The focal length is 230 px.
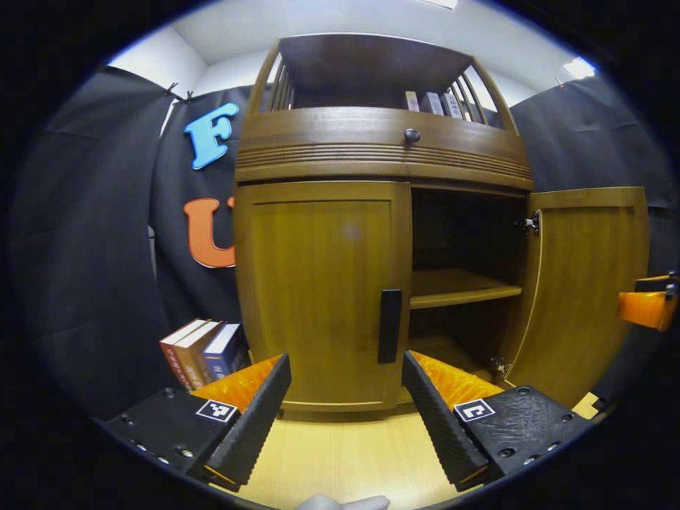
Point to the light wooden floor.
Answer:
(355, 453)

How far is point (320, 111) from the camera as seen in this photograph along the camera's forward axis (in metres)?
0.306

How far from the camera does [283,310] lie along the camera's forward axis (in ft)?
1.104

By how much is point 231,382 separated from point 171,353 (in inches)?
15.74

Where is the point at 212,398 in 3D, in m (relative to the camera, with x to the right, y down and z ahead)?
(-0.064, 0.080, 0.077)

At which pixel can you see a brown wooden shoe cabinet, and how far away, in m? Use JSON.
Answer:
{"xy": [383, 149], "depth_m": 0.312}

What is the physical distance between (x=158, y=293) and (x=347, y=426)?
831mm

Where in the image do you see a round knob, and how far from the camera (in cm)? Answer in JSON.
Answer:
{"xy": [411, 134], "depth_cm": 29.6}

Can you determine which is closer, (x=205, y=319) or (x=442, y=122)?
(x=442, y=122)

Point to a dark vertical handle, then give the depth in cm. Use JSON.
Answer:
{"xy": [389, 326], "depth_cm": 33.6}

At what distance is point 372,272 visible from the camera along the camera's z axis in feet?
1.095

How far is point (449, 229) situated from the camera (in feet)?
2.160

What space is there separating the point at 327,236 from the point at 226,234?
586 mm

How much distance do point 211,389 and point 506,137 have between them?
58.3 centimetres

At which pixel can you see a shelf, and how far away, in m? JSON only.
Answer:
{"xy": [457, 287], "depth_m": 0.414}

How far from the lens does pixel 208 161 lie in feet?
2.324

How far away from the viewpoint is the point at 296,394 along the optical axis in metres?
0.368

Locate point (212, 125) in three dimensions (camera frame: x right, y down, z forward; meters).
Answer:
(-0.539, -0.610, 0.689)

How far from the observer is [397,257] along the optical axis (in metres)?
0.333

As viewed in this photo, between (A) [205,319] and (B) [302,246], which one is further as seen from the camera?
(A) [205,319]

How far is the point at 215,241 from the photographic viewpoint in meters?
0.748

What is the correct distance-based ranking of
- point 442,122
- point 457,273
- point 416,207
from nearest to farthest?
1. point 442,122
2. point 457,273
3. point 416,207
